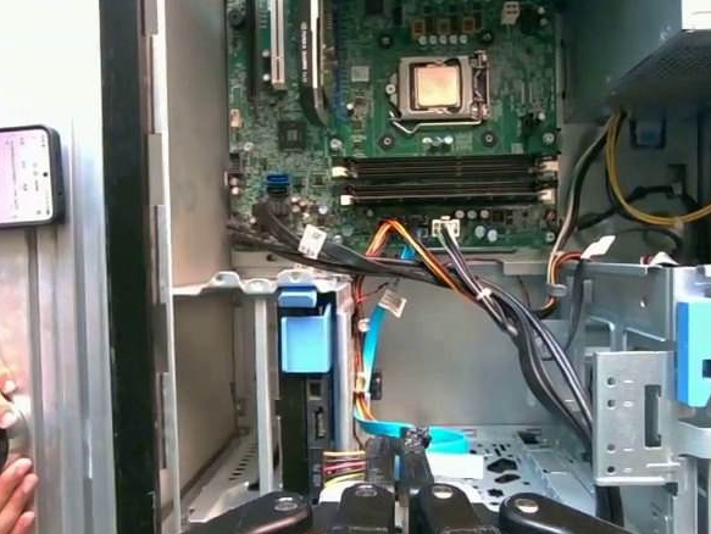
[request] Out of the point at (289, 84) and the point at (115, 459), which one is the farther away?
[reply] The point at (289, 84) is the more distant one.
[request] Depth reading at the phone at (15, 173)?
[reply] 38 centimeters or so.
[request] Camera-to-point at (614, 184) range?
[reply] The depth is 32 centimeters.
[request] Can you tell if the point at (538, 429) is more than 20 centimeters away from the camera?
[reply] Yes.
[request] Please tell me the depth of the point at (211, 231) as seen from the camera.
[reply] It's 33 centimeters away.
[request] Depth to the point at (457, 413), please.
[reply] Looks like 38 centimeters.
